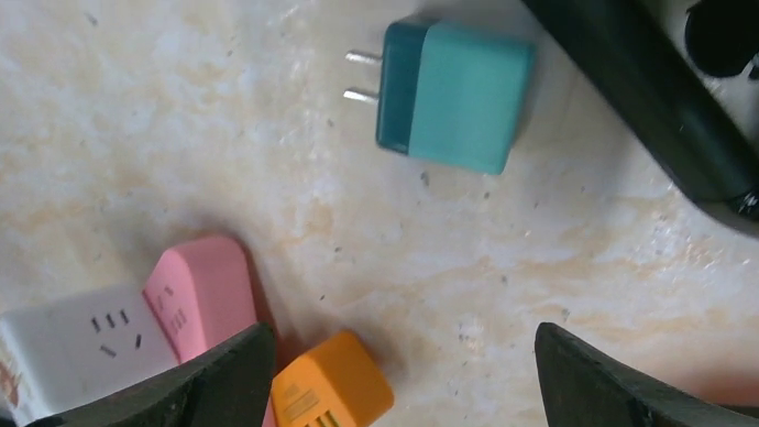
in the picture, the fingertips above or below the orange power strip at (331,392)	above
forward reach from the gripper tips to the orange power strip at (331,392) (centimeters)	2.1
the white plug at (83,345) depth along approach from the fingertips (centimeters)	3.0
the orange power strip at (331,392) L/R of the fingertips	left
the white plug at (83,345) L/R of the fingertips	left
